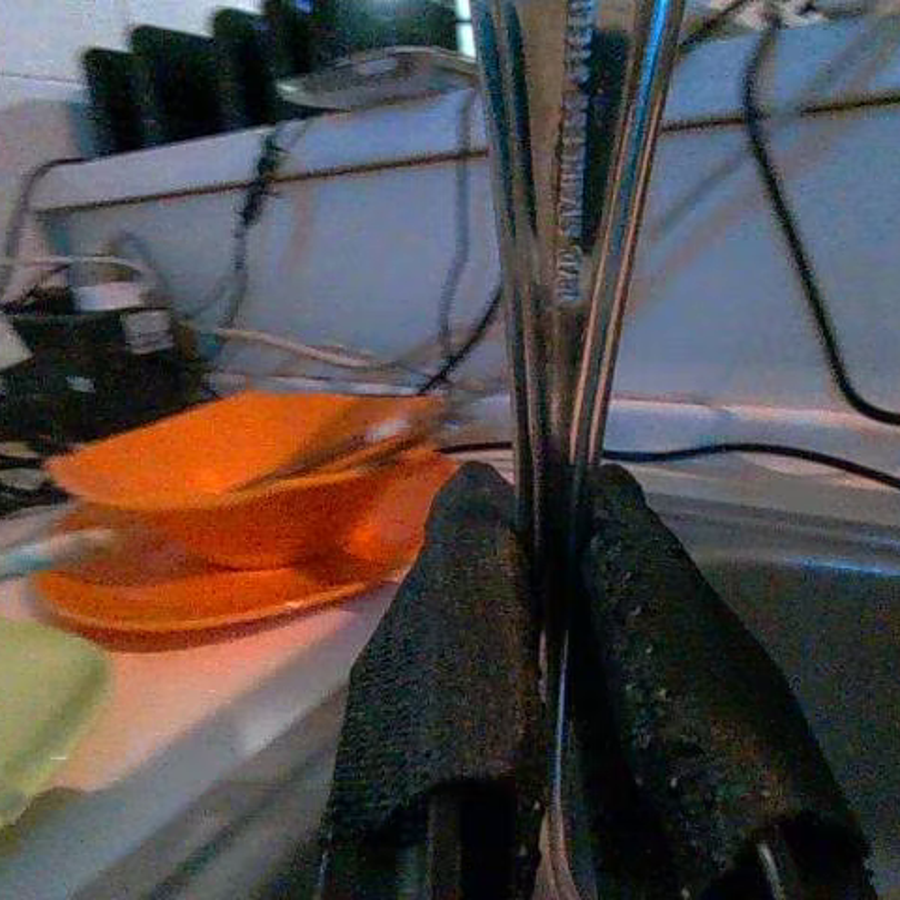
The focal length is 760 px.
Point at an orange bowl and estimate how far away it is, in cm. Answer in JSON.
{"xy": [175, 469], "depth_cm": 42.5}
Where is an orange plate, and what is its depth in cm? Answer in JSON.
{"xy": [145, 585], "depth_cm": 35.1}
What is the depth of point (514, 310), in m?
0.081
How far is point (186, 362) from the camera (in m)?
0.654
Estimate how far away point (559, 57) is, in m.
0.073
